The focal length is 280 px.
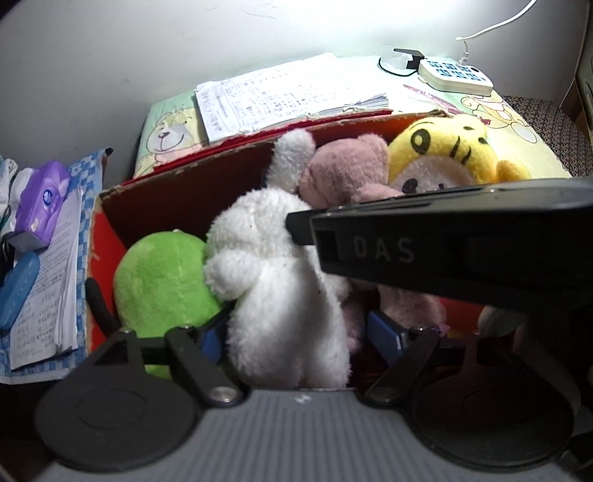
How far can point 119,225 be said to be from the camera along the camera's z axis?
0.18m

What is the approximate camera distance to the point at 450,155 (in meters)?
0.15

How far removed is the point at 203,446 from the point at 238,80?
0.54 meters

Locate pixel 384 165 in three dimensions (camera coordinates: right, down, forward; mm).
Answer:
(54, -55, 178)

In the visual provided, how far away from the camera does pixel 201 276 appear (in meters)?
0.15

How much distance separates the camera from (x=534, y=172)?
33.8 centimetres

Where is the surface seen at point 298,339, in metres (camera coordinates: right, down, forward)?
(-0.003, 0.040, 0.114)

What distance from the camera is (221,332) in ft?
0.38

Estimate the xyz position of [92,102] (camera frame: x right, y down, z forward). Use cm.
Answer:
(-43.5, -29.3, 37.6)

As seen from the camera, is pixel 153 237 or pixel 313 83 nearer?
pixel 153 237

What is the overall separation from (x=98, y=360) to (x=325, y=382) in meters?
0.10

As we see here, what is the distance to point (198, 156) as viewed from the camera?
0.559 ft

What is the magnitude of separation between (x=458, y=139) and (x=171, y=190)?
0.20 metres

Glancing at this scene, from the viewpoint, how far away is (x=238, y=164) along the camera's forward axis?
0.18 metres

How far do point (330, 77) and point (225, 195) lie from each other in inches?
14.48

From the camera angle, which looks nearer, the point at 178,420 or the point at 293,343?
the point at 178,420

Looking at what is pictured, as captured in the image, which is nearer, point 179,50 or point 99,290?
point 99,290

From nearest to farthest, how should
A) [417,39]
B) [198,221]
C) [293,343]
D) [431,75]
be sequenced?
[293,343]
[198,221]
[431,75]
[417,39]

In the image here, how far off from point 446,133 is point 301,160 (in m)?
0.10

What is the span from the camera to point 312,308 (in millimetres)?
123

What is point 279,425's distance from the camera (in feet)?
0.17

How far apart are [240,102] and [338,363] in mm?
406

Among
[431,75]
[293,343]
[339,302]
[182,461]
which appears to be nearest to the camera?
[182,461]
